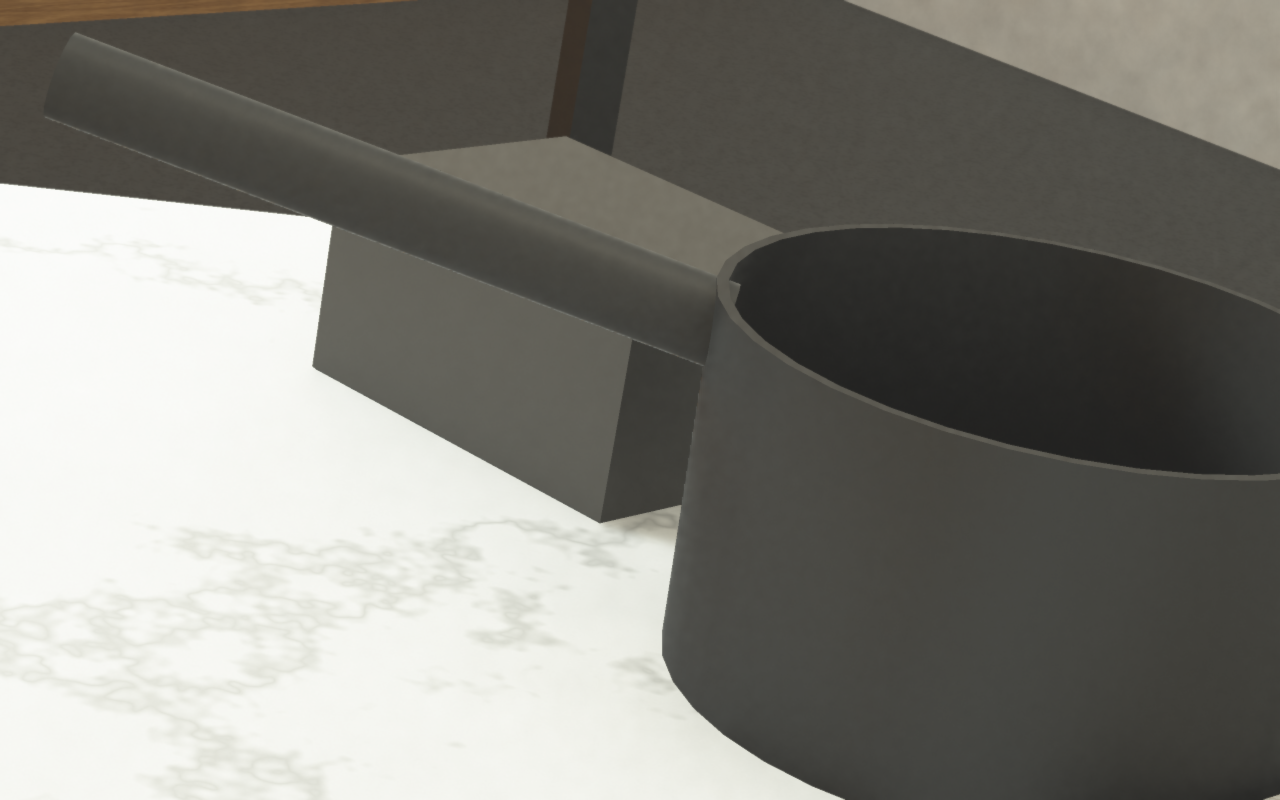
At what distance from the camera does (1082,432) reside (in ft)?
3.00

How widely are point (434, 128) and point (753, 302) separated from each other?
2729 mm

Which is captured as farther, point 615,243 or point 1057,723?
point 615,243

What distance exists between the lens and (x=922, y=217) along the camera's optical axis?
3559mm

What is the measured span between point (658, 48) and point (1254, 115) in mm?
708

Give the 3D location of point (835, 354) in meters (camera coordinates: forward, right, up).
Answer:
(0.896, 0.051, 0.012)

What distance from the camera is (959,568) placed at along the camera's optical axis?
2.489 ft

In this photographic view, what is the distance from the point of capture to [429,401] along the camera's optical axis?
96.0cm

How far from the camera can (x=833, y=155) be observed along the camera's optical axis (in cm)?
372.8

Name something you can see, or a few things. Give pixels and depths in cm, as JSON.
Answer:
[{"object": "pot", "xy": [865, 518], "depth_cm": 76.5}]

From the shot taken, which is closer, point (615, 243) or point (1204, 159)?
point (615, 243)

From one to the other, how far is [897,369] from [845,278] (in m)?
0.03

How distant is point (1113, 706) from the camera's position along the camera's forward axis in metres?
0.77

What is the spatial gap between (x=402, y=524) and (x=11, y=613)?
4.96 inches

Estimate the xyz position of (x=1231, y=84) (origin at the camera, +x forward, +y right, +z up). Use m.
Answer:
(4.030, 0.700, 0.373)

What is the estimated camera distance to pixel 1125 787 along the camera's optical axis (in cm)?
77.7

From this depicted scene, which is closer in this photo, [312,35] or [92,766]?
[92,766]

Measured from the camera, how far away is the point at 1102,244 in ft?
11.73
